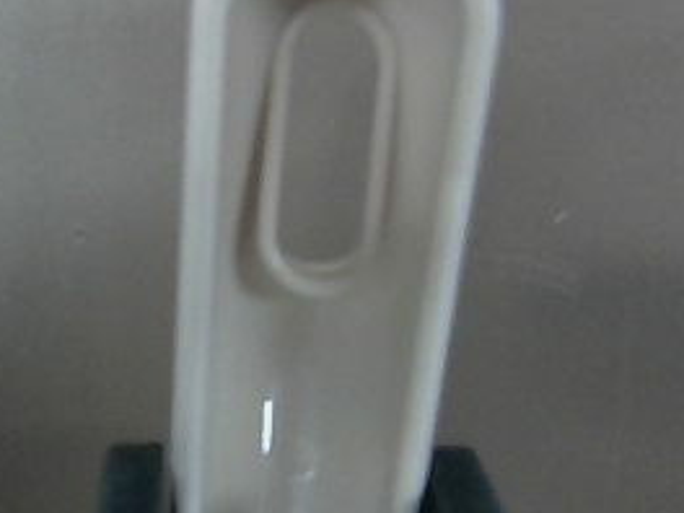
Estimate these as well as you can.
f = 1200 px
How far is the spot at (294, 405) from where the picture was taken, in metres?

Roughly 0.164 metres from the viewpoint.

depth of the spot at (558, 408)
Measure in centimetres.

About 22.0 centimetres.

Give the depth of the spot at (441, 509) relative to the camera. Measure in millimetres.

138 millimetres from the camera.

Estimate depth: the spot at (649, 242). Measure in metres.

0.217 metres or so.

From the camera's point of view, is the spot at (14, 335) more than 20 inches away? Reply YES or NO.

NO.

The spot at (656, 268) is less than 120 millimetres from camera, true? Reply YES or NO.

NO.

